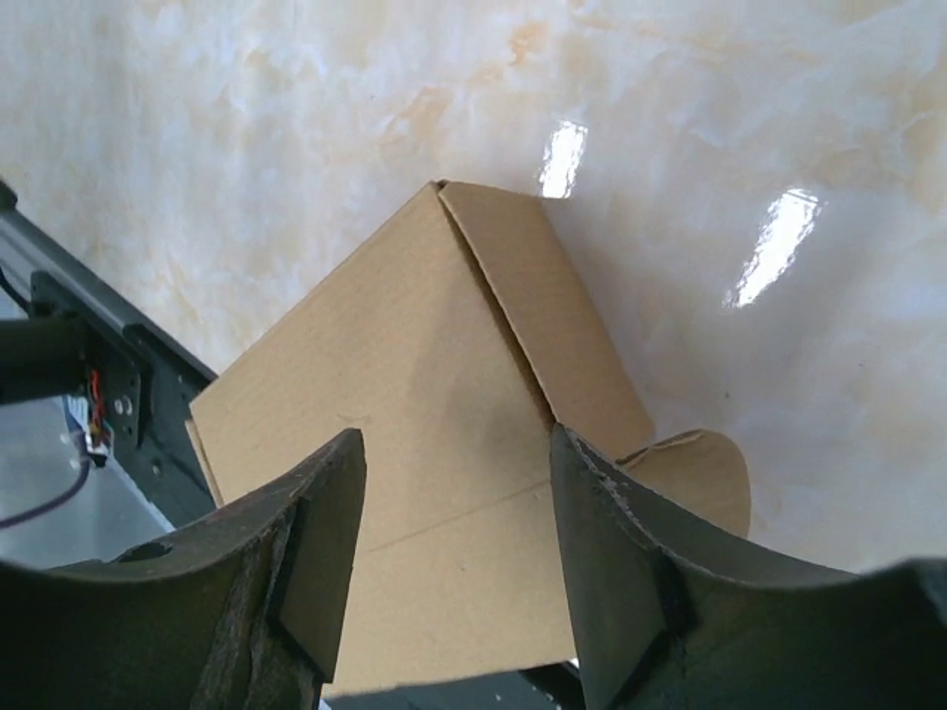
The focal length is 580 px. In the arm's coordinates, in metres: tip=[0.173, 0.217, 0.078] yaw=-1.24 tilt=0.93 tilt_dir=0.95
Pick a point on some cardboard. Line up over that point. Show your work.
Cardboard: at (455, 336)
Spot straight below the gripper: (498, 424)
Error right in the image ≈ -0.015 m
Error up in the image ≈ 0.024 m
Image right, in the arm's axes = (cos(yaw), sin(yaw)) = (cos(-1.24), sin(-1.24)) = (0.325, -0.946)
Image up, in the arm's axes = (-sin(yaw), cos(yaw)) = (0.946, 0.325)
Move = error right × image right + error up × image up = -0.015 × (0.325, -0.946) + 0.024 × (0.946, 0.325) = (0.018, 0.022) m
Target = tip + move = (0.173, 0.217) + (0.018, 0.022) = (0.191, 0.239) m
Distance to move = √(0.018² + 0.022²) = 0.028 m
Already lined up (within 0.02 m)? 0.028 ≥ 0.02, so no
